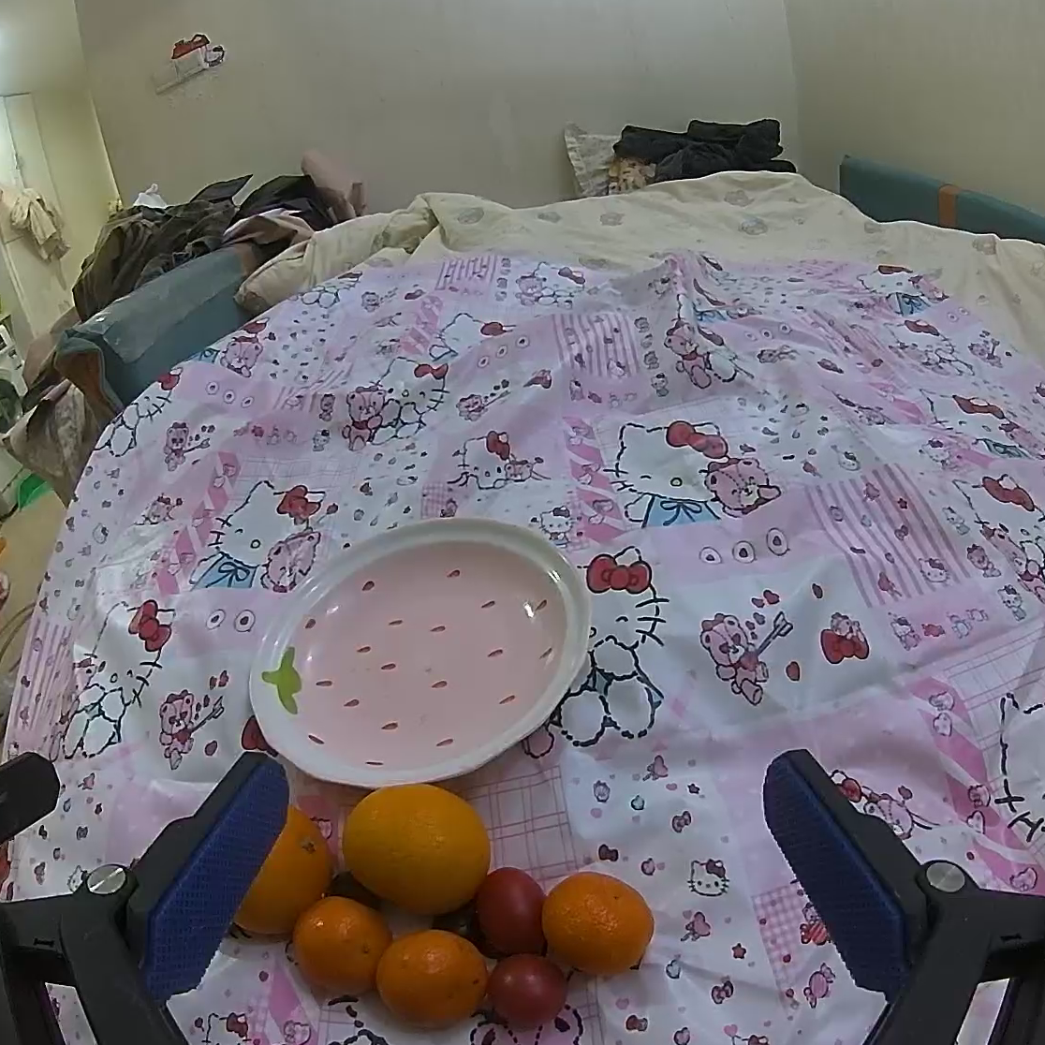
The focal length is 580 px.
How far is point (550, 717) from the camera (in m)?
0.288
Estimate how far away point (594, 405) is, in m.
0.497
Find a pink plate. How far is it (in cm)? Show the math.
Location: (424, 650)
Edge pixels: (264, 731), (581, 577)
Span in the image = √((581 − 264)² + (731 − 577)²) = 352 px
Physical span ≈ 19.4 cm
Distance from the camera = focal length × physical span ÷ span in the image = 580 × 19.4 ÷ 352 = 32.0 cm
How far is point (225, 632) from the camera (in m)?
0.344
